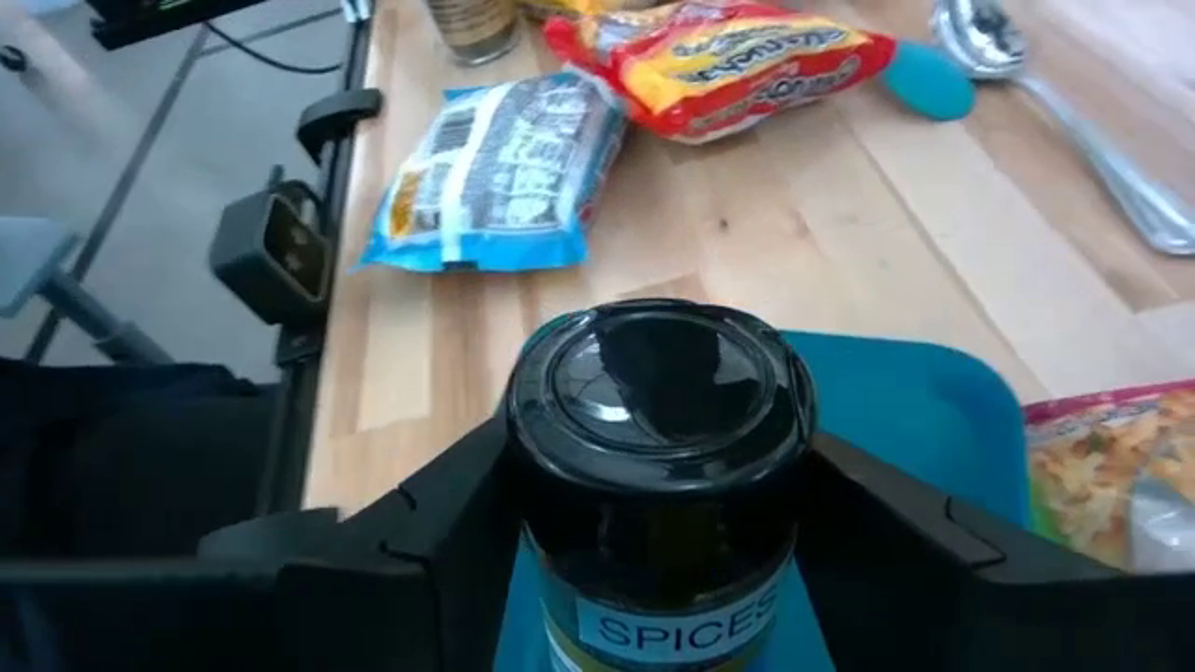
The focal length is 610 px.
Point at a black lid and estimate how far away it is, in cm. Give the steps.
Position in the image: (661, 389)
Endpoints: (508, 397), (813, 397)
Size in pixels = 813 - 508 = 305 px
Actual size ~ 4.2 cm
Depth = focal length * actual size / size in pixels = 610 * 4.2 / 305 = 8.4 cm
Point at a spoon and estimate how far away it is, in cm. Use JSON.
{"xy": [977, 34], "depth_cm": 29.7}
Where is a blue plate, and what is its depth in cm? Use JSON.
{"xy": [915, 400], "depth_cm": 15.8}
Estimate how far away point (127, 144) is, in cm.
232.1
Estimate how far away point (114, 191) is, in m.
2.131
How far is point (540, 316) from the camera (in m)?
0.274
